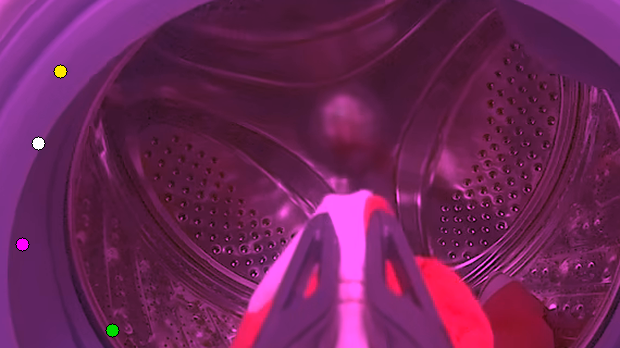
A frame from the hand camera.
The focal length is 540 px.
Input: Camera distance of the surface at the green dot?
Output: ~31.9 centimetres
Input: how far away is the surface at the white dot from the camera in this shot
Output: ~18.3 centimetres
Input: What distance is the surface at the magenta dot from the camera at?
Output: ~21.3 centimetres
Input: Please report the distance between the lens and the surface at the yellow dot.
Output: ~17.2 centimetres
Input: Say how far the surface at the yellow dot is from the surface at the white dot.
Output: ~2.7 centimetres
